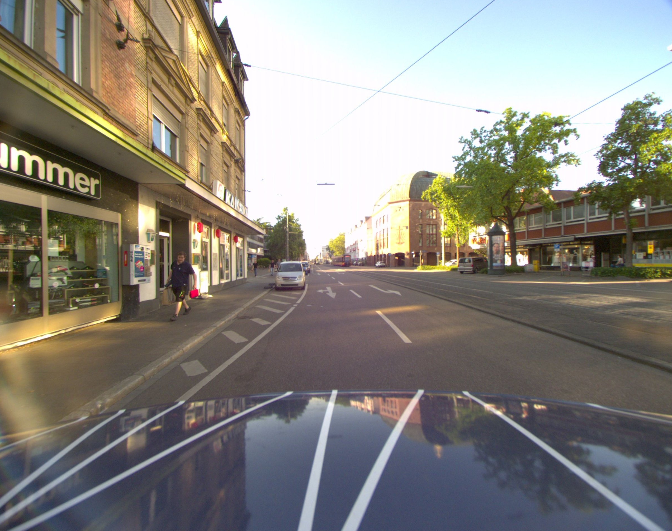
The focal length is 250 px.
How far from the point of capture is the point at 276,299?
1143 cm

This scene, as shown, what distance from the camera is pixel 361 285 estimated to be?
1701 centimetres

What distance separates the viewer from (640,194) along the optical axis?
20204 mm

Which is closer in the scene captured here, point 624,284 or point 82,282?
point 82,282

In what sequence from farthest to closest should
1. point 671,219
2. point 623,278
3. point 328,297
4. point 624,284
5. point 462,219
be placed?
1. point 462,219
2. point 671,219
3. point 623,278
4. point 624,284
5. point 328,297

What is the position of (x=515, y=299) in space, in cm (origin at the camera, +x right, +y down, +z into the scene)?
(684, 131, 974)

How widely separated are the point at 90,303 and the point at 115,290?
61 cm

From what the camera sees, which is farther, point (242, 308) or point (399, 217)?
point (399, 217)

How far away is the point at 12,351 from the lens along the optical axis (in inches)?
159

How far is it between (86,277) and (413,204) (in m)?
61.7

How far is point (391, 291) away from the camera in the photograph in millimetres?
13086

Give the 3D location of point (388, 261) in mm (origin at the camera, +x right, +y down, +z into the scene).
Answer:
(14032, -1125, 67233)

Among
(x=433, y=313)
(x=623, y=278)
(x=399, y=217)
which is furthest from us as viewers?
(x=399, y=217)

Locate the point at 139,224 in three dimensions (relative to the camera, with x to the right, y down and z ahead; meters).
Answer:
(-5.55, -1.14, 7.20)

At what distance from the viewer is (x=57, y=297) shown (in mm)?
5418

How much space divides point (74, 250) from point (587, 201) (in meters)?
33.6

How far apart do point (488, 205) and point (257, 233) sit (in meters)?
26.1

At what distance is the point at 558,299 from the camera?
9.98 meters

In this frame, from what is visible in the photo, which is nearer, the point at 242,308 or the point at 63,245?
the point at 63,245

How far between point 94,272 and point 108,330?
58.8 inches

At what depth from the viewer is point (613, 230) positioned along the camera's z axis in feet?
77.9

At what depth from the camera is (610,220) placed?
70.8ft

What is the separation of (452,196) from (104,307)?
3959cm
